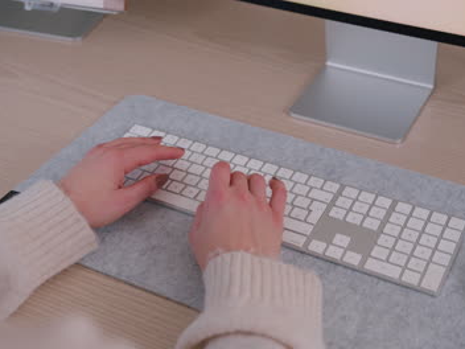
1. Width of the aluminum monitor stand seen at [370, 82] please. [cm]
19.2 centimetres or so.
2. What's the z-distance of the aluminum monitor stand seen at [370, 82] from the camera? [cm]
155.3 centimetres.
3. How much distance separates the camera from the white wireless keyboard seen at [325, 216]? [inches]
It's 53.4 inches away.
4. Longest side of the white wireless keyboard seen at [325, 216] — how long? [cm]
It measures roughly 39.4 centimetres.
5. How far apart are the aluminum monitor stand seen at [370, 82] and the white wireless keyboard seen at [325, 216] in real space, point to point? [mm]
It's about 268 millimetres.
